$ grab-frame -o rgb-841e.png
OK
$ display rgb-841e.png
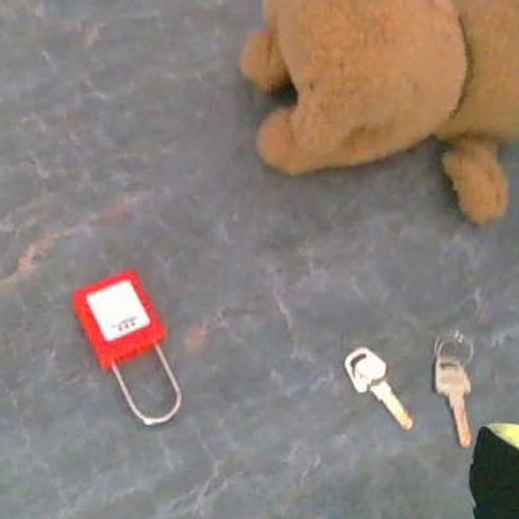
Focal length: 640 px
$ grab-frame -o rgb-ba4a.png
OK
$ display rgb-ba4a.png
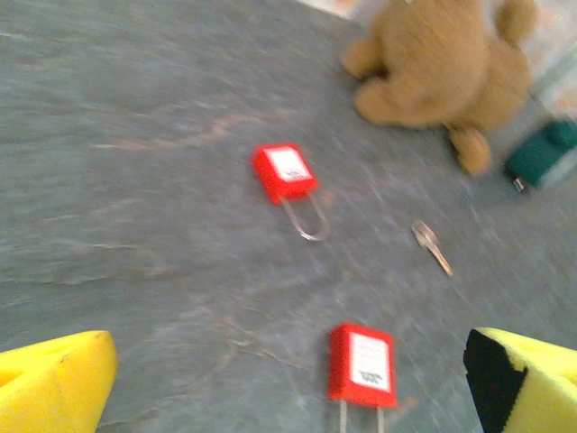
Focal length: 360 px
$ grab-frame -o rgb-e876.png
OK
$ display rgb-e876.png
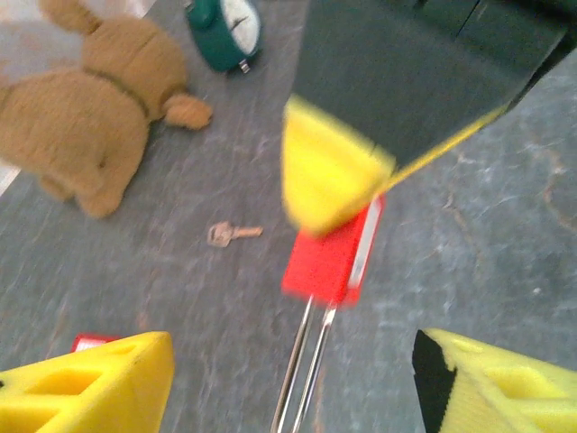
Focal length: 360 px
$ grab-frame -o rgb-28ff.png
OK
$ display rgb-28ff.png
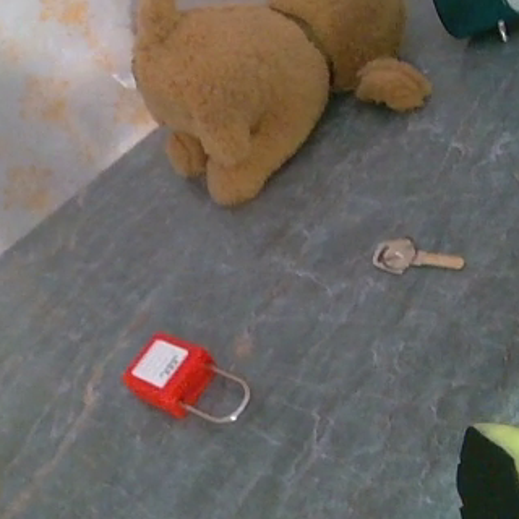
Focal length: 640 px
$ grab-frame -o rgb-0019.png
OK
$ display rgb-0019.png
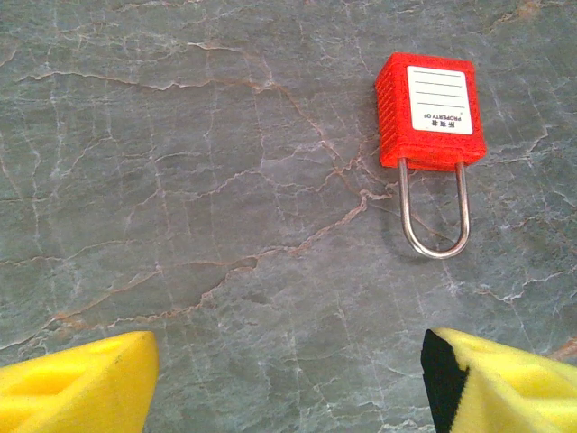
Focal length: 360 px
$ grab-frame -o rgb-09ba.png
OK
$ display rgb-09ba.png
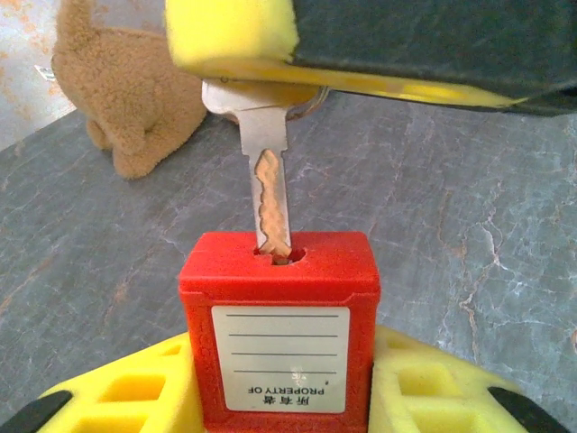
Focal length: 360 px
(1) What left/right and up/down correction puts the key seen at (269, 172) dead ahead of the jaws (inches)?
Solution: left 0.2 inches, then up 1.9 inches
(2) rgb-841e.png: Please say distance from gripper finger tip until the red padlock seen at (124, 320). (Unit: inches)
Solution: around 10.6 inches
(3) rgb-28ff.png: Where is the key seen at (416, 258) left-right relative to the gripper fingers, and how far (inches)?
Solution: right 4.5 inches
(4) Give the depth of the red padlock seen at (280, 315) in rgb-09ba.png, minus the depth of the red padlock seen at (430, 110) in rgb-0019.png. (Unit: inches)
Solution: -3.0 inches
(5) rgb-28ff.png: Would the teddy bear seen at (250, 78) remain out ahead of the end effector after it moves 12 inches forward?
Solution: yes
